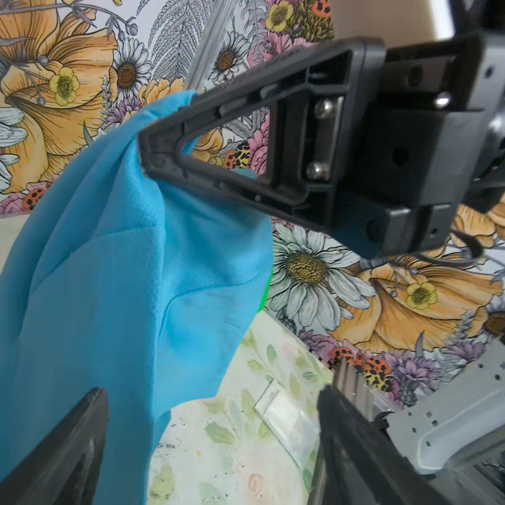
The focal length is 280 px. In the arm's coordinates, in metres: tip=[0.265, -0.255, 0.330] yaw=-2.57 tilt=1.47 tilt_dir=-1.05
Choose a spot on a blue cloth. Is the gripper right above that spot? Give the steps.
Blue cloth: at (125, 300)
Going straight down, the gripper lands: below the image
Error right in the image ≈ -0.039 m
Error up in the image ≈ 0.028 m
Image right, in the arm's axes = (cos(yaw), sin(yaw)) = (cos(-2.57), sin(-2.57)) = (-0.841, -0.541)
Image up, in the arm's axes = (-sin(yaw), cos(yaw)) = (0.541, -0.841)
Move = error right × image right + error up × image up = -0.039 × (-0.841, -0.541) + 0.028 × (0.541, -0.841) = (0.048, -0.002) m
Target = tip + move = (0.265, -0.255) + (0.048, -0.002) = (0.313, -0.257) m
Distance to move = √(0.048² + (-0.002)²) = 0.048 m
Lined up (within 0.02 m)? 0.048 ≥ 0.02, so no
